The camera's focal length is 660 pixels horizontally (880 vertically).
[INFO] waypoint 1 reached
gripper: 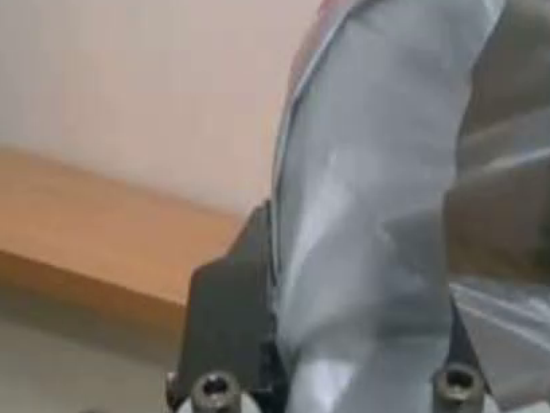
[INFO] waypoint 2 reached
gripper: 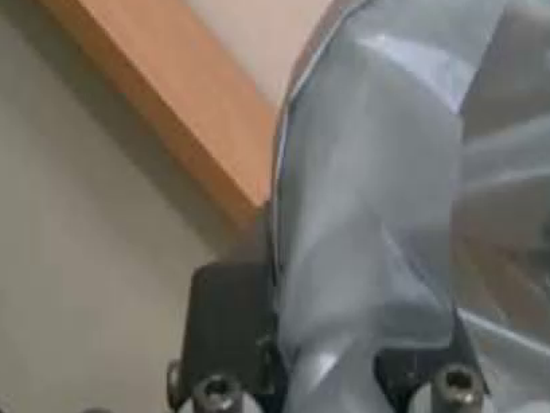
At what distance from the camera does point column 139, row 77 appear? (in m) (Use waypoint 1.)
About 0.65 m

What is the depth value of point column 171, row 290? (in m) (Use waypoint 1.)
About 0.34 m

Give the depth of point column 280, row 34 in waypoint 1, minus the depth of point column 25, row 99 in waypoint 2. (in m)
0.33 m

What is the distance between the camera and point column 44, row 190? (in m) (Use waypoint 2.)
About 0.32 m

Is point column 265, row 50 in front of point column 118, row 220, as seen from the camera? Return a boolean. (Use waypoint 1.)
False

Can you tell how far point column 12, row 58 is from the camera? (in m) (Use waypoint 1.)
About 0.65 m

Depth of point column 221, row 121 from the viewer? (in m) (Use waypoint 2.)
About 0.36 m

